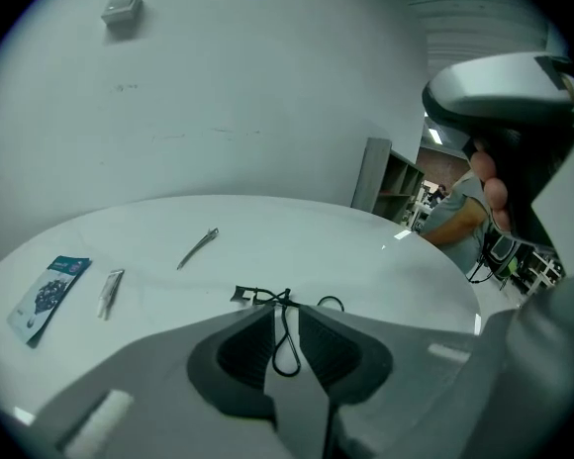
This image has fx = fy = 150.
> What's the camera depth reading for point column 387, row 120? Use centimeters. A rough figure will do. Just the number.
66
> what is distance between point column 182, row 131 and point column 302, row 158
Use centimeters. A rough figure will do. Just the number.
40
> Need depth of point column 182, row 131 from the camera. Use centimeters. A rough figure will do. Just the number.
30
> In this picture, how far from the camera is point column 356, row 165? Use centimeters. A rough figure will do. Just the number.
70
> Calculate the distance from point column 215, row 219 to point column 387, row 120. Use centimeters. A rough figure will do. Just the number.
103
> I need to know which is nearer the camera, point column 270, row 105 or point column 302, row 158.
point column 270, row 105
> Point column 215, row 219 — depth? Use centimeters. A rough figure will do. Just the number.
23
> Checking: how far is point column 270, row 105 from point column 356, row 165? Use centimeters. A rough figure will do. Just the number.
52
